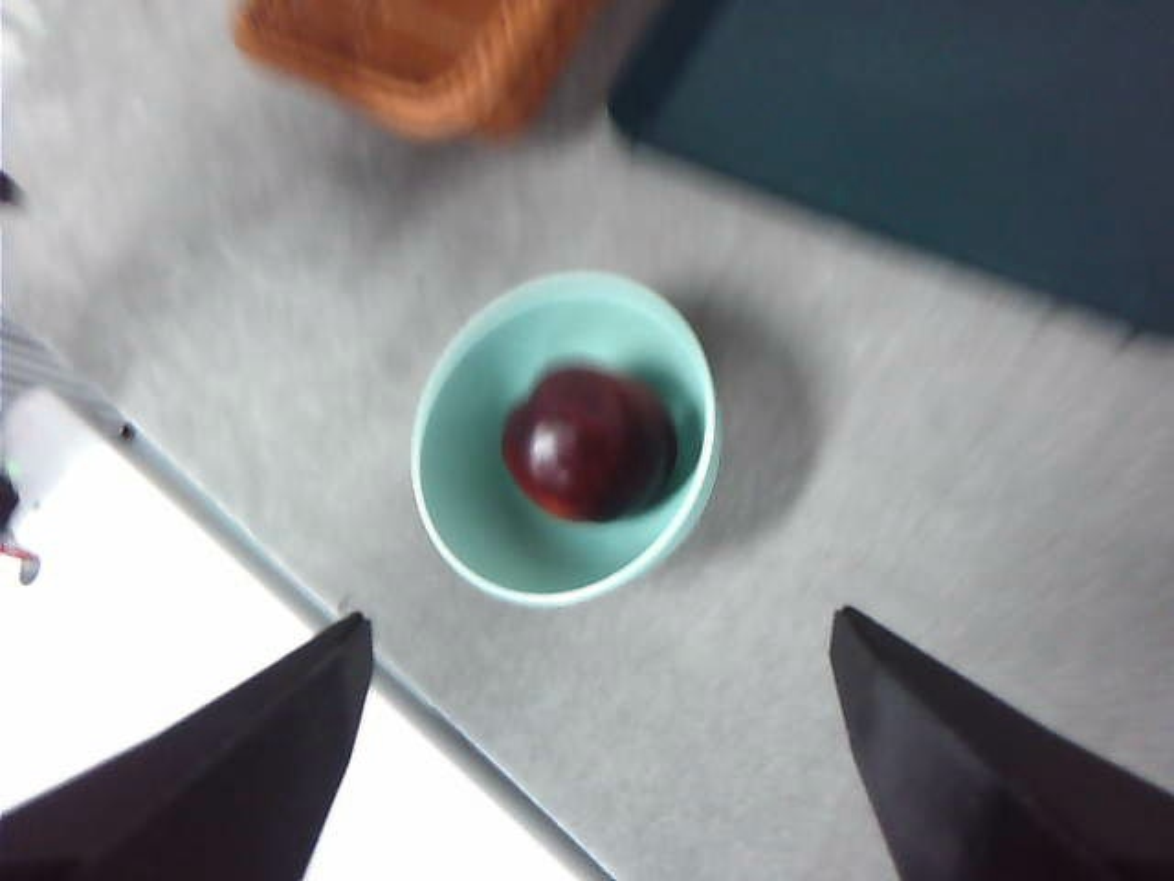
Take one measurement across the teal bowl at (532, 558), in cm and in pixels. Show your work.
Physical span: about 12.1 cm
Opposite edges: (564, 274), (564, 602)
Span in the image = 602 - 274 = 328 px
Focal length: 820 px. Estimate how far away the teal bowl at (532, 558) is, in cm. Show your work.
Distance = focal length * physical span / span in the image = 820 * 12.1 / 328 = 30.2 cm
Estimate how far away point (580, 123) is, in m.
0.397
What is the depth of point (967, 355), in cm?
29.5
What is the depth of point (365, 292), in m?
0.427
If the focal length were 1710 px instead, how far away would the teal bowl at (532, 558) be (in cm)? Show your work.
Distance = focal length * physical span / span in the image = 1710 * 12.1 / 328 = 63.1 cm
